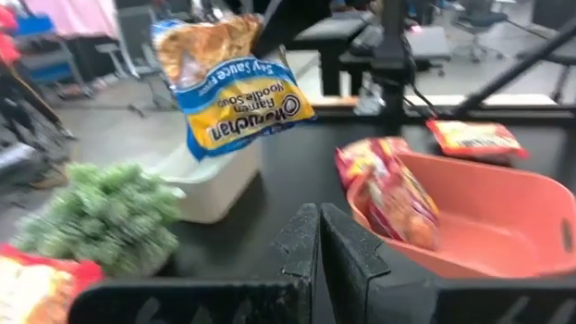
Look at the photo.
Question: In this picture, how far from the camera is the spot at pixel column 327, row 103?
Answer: Around 79.7 cm.

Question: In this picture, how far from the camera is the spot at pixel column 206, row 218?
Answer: Around 44.3 cm.

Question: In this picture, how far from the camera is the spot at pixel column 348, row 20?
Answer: Around 123.3 cm.

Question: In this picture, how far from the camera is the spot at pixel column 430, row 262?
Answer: Around 28.7 cm.

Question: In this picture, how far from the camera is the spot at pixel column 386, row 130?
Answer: Around 63.8 cm.

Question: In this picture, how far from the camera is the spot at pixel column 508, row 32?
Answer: Around 435.5 cm.

